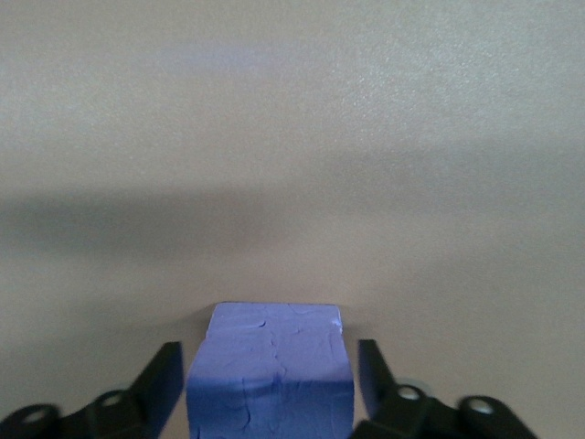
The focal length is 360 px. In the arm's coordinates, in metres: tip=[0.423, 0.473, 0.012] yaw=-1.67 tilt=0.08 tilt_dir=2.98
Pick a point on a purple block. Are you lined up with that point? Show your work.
Purple block: at (270, 367)
Spot straight below the gripper: (271, 349)
Offset right in the image: about 0.002 m
Offset up in the image: about 0.014 m, after correcting for the viewing angle (in raw pixels, the point is below the landing spot)
Image right, in the arm's axes = (cos(yaw), sin(yaw)) = (cos(-1.67), sin(-1.67)) = (-0.099, -0.995)
Image up, in the arm's axes = (-sin(yaw), cos(yaw)) = (0.995, -0.099)
Move = offset right * image right + offset up * image up = 0.002 * (-0.099, -0.995) + 0.014 * (0.995, -0.099) = (0.014, -0.003) m
Goal = tip + move = (0.423, 0.473) + (0.014, -0.003) = (0.437, 0.470) m
Length of the move = sqrt(0.014^2 + (-0.003)^2) = 0.014 m
Lined up (within 0.02 m)? 0.014 < 0.02, so yes
